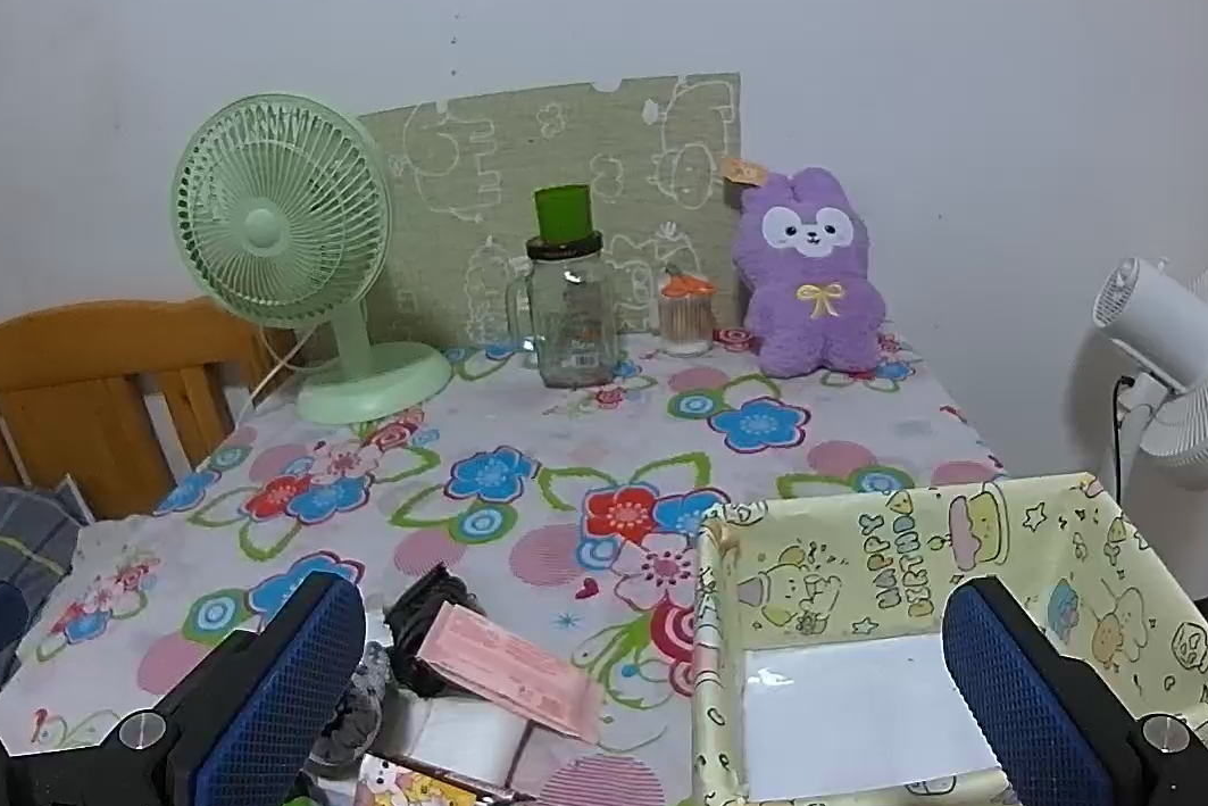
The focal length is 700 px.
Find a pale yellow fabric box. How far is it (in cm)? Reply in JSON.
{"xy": [818, 570], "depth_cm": 30.8}
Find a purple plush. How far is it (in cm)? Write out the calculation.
Pixel: (800, 241)
Endpoints: (751, 287), (866, 264)
Span in the image = √((866 - 751)² + (287 - 264)²) = 117 px
True span ≈ 11.6 cm
Depth = focal length × true span / span in the image = 700 × 11.6 / 117 = 69.4 cm
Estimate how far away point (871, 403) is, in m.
0.60
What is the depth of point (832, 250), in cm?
64.9
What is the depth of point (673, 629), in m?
0.37
